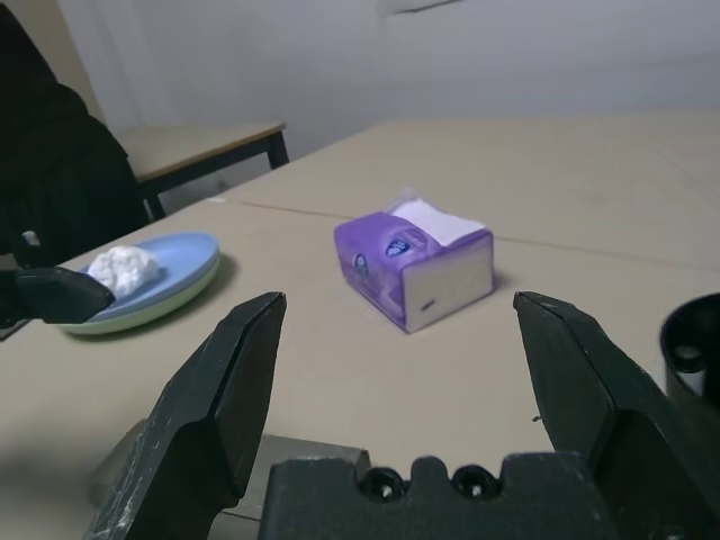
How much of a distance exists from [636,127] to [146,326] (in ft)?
2.752

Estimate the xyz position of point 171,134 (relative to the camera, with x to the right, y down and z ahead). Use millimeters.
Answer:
(-712, -519, 1714)

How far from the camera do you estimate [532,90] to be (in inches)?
48.47

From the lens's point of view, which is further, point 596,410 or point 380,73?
point 380,73

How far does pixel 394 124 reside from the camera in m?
1.156

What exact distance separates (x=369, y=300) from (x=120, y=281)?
26.4 cm

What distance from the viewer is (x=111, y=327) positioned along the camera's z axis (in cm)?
43.0

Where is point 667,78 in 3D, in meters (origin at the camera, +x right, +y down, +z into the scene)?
(0.735, -0.446, 1.032)

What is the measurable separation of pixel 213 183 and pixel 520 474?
234.0cm

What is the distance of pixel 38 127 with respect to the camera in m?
0.840

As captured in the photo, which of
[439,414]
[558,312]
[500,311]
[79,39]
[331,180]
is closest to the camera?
[558,312]

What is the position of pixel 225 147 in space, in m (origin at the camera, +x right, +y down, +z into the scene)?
(-0.381, -0.354, 1.305)

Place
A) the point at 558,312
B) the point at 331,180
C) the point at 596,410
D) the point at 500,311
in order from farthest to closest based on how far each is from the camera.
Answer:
the point at 331,180, the point at 500,311, the point at 558,312, the point at 596,410

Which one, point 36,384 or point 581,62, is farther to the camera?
point 581,62

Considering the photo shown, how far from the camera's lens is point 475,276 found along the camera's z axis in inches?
14.70

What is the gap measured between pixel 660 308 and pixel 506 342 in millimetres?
122

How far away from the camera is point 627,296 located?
0.356 metres

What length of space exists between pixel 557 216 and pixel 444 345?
0.265m

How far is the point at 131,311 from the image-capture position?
420 millimetres

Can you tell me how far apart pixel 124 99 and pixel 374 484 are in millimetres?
2871

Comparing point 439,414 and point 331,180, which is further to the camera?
point 331,180

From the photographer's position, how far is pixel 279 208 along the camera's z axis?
0.698 meters

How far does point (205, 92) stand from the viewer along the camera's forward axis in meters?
2.119
